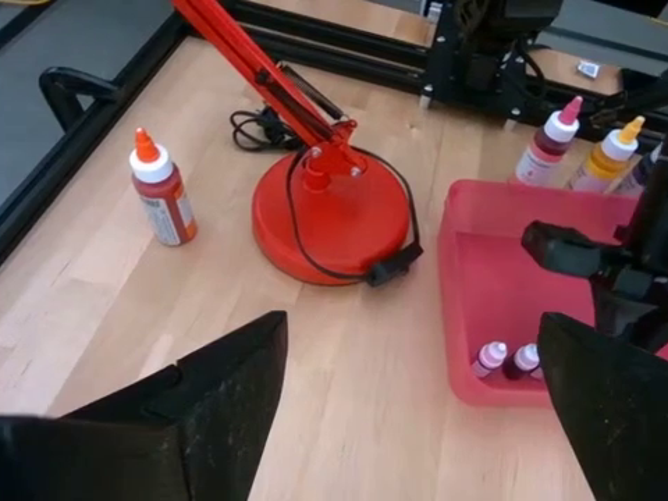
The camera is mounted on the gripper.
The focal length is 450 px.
From the viewpoint, pixel (301, 134) is farther than pixel (159, 393) by approximately 0.308 m.
Looking through the camera, pixel (412, 465) is about 0.325 m away.
From where the picture was taken, pixel (553, 103) is about 0.538 m away.
The range from the camera to pixel (478, 68) is 0.502 m.
